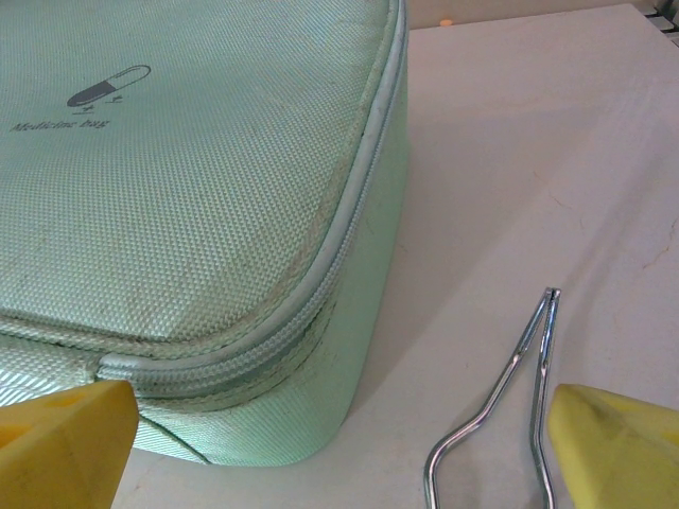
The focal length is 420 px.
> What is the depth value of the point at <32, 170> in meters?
~0.147 meters
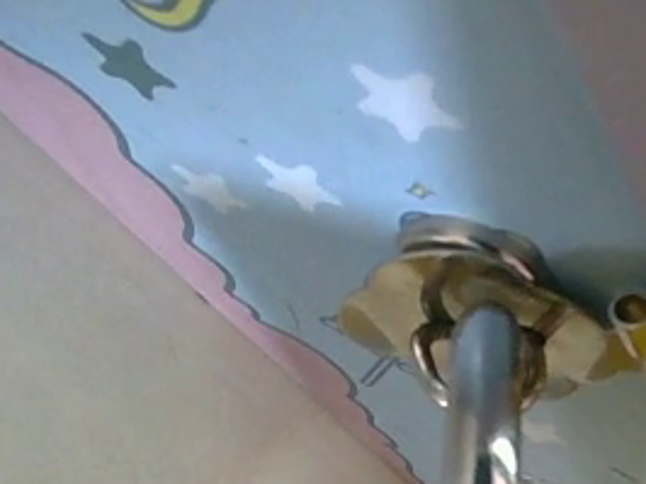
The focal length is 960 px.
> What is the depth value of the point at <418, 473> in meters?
~0.137 meters
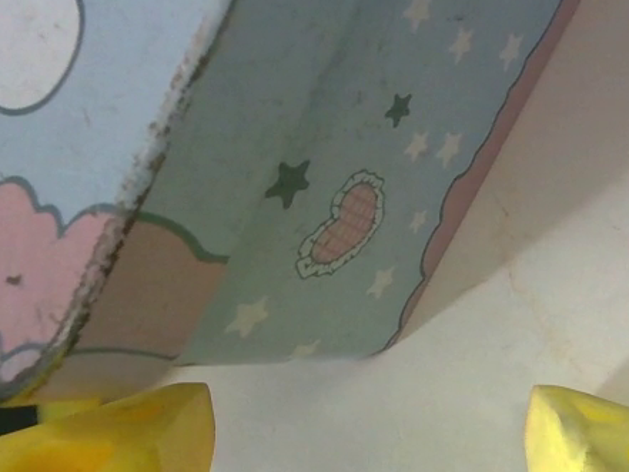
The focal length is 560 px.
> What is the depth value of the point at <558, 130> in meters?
~0.102 meters
